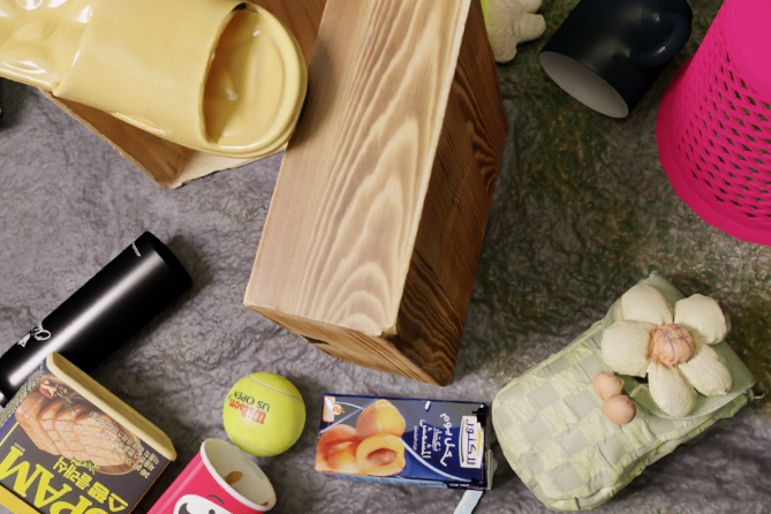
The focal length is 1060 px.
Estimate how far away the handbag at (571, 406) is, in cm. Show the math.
Opposite edges: (512, 470), (729, 324)
Physical span ~ 18.4 cm
Span in the image = sqrt((729 - 512)**2 + (470 - 324)**2) = 262 px
Distance from the camera = focal length * physical span / span in the image = 1060 * 18.4 / 262 = 74.4 cm
